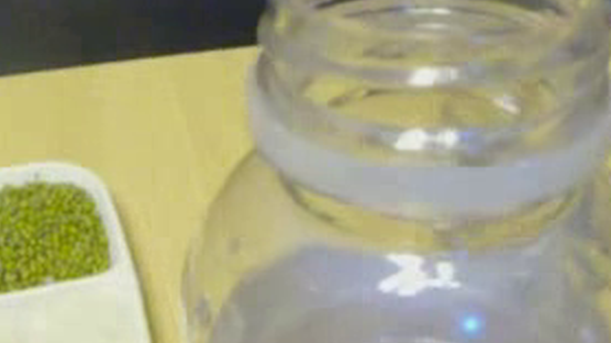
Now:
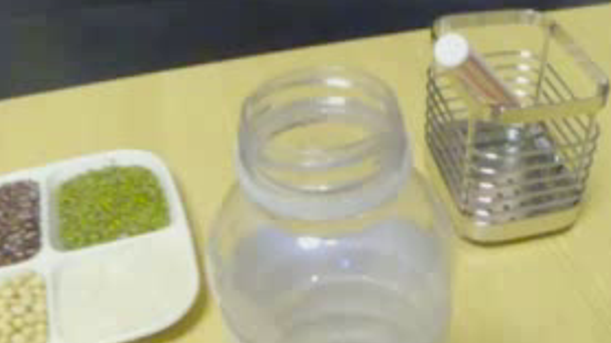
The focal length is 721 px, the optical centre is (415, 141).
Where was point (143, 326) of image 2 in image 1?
out of view
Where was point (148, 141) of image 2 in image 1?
[82, 152]
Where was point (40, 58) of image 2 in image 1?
out of view
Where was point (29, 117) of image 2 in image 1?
out of view
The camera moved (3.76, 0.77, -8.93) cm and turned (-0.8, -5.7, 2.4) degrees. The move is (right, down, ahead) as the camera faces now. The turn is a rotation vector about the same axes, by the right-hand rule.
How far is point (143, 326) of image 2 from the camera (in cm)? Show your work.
Match in image 1: out of view, so can't triangulate
Depth ≈ 31.9 cm
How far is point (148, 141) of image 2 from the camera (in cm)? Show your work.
Match in image 1: (82, 152)
Lens distortion: too large to triangulate
Depth ≈ 45.9 cm
